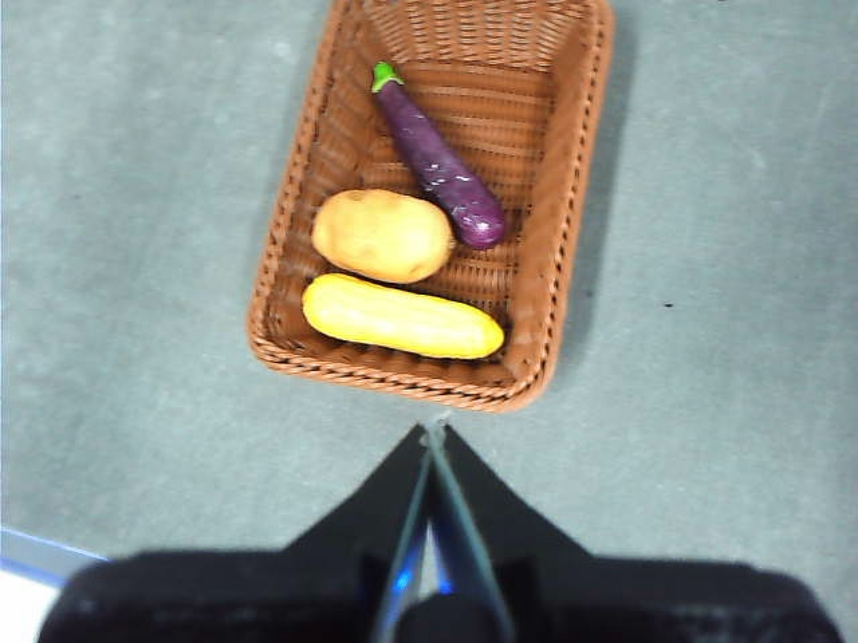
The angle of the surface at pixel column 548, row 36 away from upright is 16 deg.
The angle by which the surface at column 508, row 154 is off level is 1 deg.
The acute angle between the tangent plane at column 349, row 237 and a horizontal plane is 22 deg.
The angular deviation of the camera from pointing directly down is 15 deg.
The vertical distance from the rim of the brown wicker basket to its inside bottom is 56 mm.
